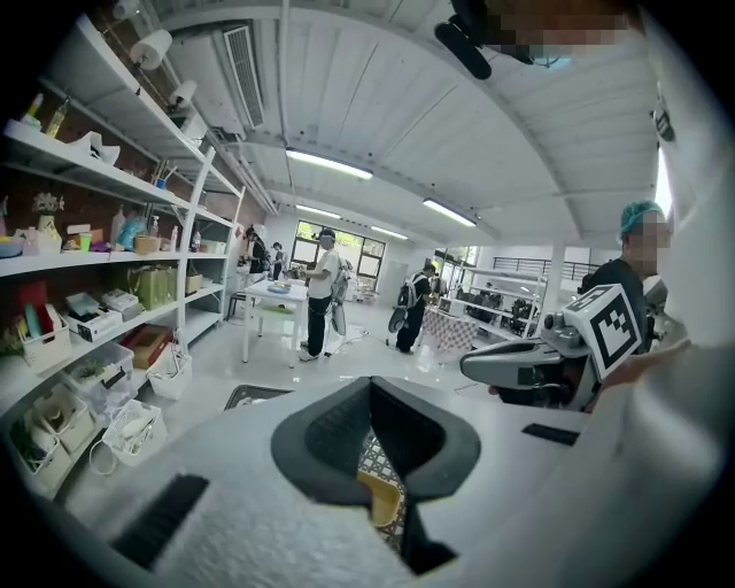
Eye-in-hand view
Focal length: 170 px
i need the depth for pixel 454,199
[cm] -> 283.3 cm.
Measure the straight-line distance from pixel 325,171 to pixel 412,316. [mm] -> 3048 mm.
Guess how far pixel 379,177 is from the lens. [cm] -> 244.6 cm.
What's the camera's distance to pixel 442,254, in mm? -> 4857 mm.
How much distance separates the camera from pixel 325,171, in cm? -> 284.3 cm.
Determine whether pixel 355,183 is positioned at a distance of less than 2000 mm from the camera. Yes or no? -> No.
